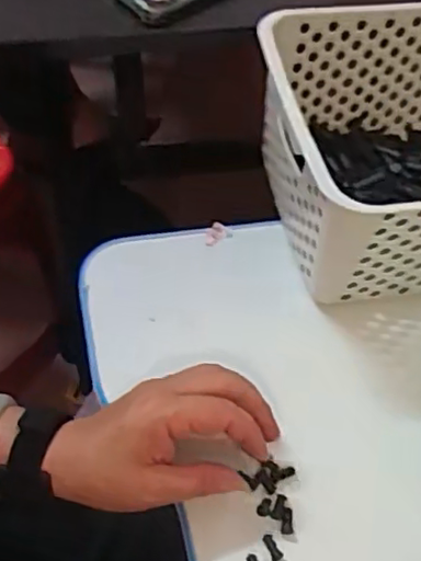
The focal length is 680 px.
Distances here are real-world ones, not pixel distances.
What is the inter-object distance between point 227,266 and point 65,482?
0.224m

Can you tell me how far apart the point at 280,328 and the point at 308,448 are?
0.097m

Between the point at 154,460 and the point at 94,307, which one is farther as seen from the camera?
the point at 94,307

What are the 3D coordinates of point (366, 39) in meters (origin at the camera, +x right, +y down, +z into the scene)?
(0.121, -0.183, 0.579)

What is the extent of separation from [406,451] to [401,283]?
0.415ft

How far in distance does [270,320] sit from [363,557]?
181 millimetres

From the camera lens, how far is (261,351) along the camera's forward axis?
1.599 feet

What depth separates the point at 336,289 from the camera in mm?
503

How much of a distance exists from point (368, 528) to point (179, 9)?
0.400 metres

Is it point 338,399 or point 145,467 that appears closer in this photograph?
point 145,467

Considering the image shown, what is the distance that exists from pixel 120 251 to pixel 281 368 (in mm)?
159

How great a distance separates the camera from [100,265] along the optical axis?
20.76 inches

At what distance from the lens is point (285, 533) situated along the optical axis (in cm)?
40.2

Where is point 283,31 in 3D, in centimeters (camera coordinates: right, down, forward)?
(5.4, -18.5, 56.3)

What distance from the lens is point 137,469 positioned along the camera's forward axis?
0.366 metres

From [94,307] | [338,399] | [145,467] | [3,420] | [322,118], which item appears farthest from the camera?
[322,118]

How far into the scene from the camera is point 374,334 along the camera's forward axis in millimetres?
509

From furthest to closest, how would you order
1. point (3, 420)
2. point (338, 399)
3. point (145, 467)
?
1. point (338, 399)
2. point (3, 420)
3. point (145, 467)

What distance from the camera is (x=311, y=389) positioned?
0.469 meters

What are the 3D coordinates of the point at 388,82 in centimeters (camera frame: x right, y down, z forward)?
(14.7, -15.9, 61.0)

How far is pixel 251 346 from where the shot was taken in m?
0.491

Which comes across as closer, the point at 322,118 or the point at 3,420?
the point at 3,420

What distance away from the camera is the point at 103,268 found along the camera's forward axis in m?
0.528
